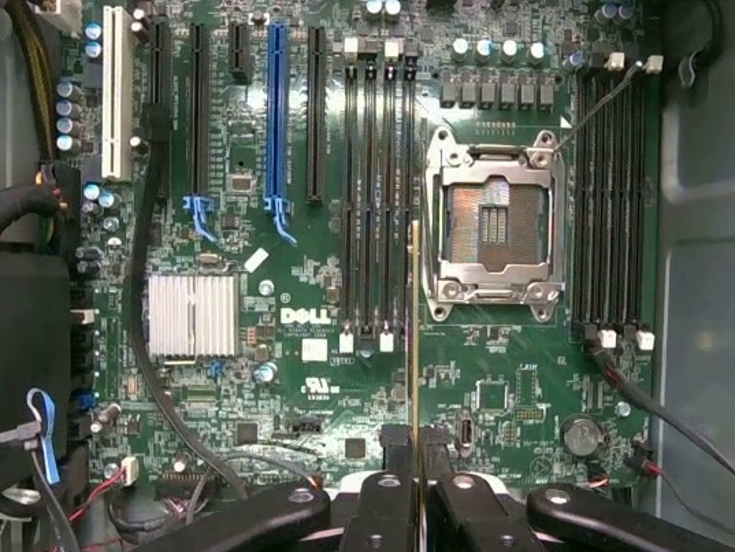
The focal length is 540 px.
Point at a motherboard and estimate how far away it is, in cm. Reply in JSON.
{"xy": [408, 155], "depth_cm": 28.8}
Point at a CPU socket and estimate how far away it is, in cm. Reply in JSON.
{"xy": [494, 215], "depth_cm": 29.0}
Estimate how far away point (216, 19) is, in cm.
28.5
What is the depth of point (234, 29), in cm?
27.9
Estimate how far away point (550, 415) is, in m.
0.297
